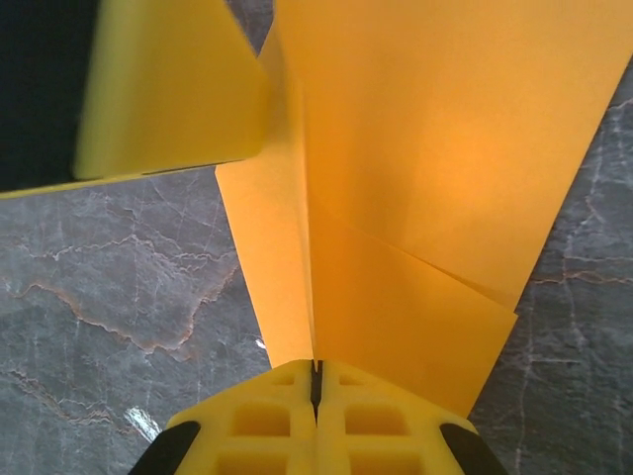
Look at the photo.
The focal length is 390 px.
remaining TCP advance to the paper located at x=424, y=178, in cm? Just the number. 2.4
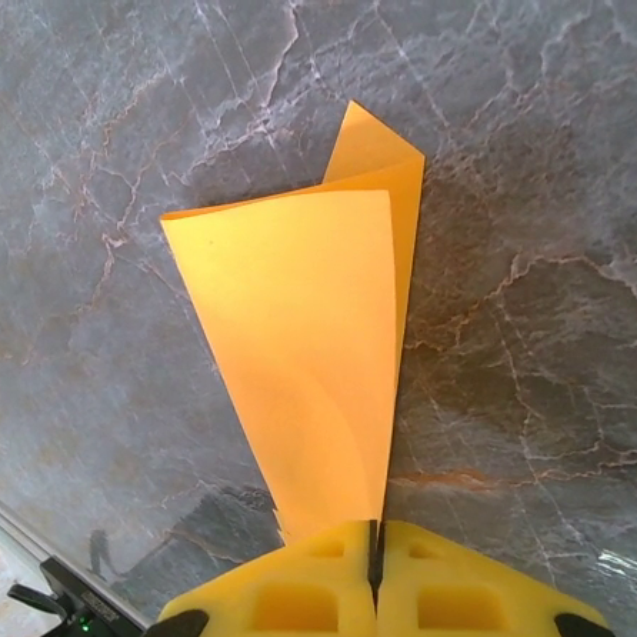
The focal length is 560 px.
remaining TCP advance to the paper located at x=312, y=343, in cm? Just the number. 4.5
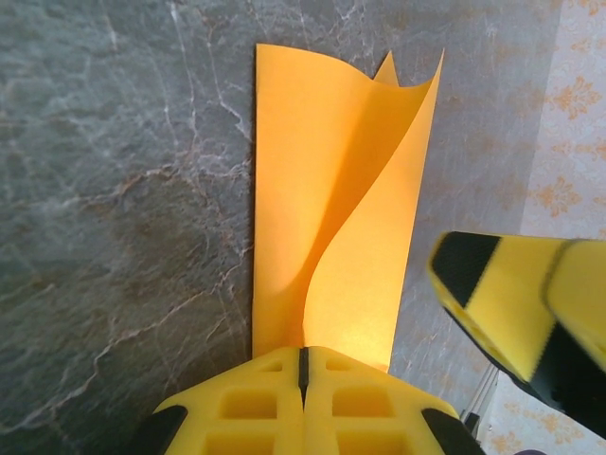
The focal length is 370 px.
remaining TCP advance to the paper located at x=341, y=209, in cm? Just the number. 3.1
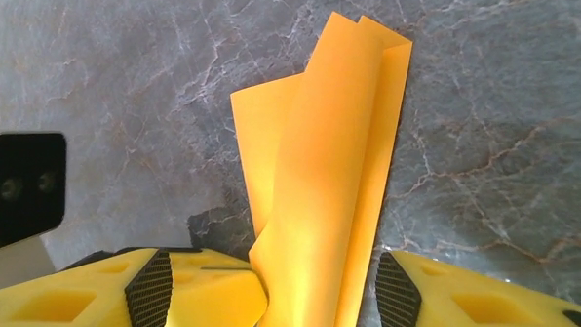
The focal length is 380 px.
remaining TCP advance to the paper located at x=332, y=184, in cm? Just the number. 2.4
